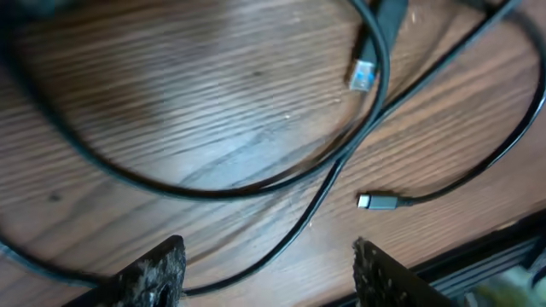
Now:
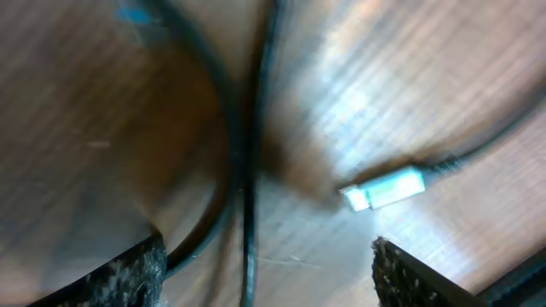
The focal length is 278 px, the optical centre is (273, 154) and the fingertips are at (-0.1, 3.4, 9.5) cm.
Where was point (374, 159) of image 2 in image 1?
[379, 183]
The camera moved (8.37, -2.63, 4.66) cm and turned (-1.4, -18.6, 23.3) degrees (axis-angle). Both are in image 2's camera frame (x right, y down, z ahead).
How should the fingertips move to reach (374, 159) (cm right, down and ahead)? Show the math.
Match in image 1: (379, 183)
Lens distortion: small
With the camera's turn undone = (379, 183) rotated by (1.4, 18.6, -23.3) degrees = (501, 107)
Shift in x = 501 - 374 = 127 px
Pixels from centre = 501 - 273 = 228 px
Depth = (focal length * move right - pixels from centre * move ahead) / shift = (278 * 8.37 - 228 * 4.66) / 127 = (2326.86 - 1062.48) / 127 = 1264.38 / 127 = 10.0 cm
Right of the camera = (x - centre x) * depth / focal length = (374 - 273) * 10.0 / 278 = 3.6 cm
Down from the camera = (y - centre y) * depth / focal length = (159 - 154) * 10.0 / 278 = 0.2 cm
From the fingertips = (right, down, depth) - fingertips = (3.6, 0.2, 10.0) - (-0.1, 3.4, 9.5) = (3.7, -3.2, 0.5) cm
Between the fingers? no
